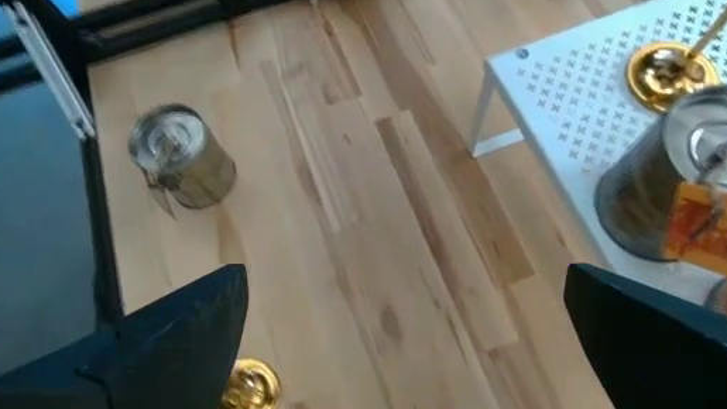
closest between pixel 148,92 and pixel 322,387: pixel 322,387
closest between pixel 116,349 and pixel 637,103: pixel 116,349
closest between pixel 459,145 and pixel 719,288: pixel 719,288
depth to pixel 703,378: 68 mm
